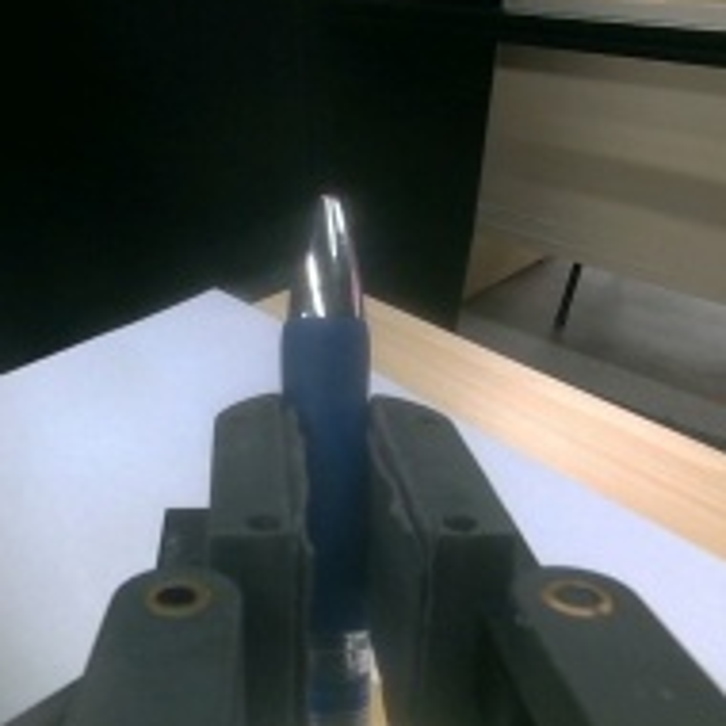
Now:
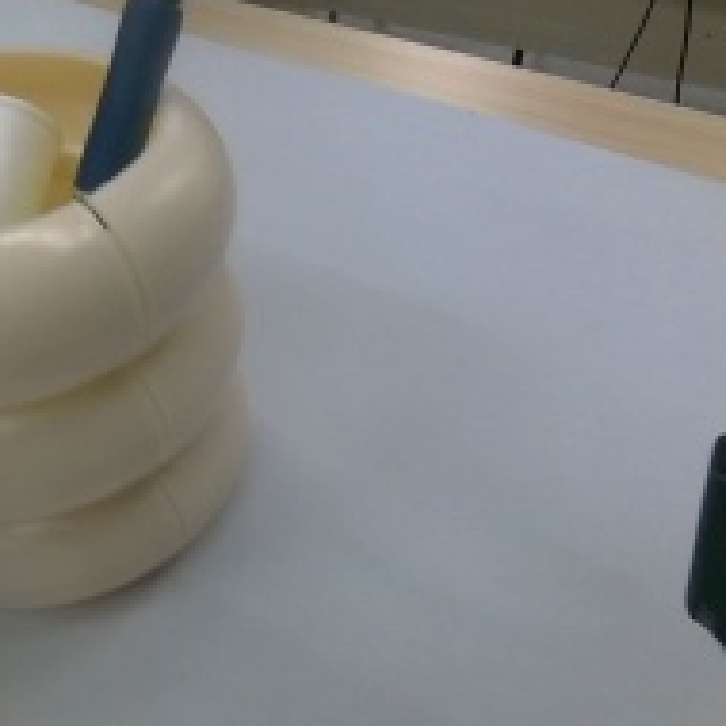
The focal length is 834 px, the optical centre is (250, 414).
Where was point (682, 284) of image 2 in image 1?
out of view
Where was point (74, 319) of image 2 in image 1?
out of view
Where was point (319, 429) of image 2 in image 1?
out of view
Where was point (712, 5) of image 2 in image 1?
out of view
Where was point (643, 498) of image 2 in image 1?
out of view
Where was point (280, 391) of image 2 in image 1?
out of view
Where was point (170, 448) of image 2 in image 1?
out of view
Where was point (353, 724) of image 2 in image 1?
out of view
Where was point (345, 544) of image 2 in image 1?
out of view
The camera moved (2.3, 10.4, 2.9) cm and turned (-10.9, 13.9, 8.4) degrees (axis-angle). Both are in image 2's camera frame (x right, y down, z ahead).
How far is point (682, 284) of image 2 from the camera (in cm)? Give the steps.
In image 1: out of view, so can't triangulate
Depth by eye: about 27.2 cm
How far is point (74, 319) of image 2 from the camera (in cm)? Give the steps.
In image 1: out of view, so can't triangulate
Depth by eye: about 13.9 cm
